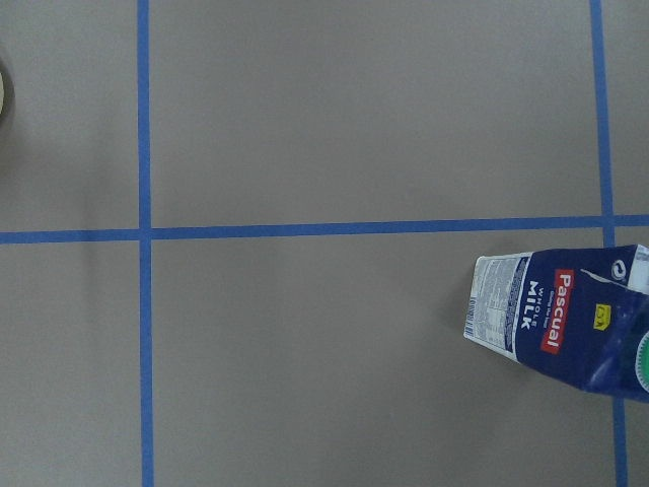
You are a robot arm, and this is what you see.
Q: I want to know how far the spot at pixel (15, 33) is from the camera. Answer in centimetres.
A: 41.7 cm
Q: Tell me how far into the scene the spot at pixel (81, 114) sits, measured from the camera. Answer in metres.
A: 0.414 m
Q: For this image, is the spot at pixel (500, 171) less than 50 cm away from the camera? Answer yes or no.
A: Yes
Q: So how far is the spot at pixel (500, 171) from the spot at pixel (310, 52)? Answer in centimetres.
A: 19.7 cm
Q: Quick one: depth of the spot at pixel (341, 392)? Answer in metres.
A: 0.404 m
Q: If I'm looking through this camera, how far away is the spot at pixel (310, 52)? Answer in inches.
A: 16.4 in
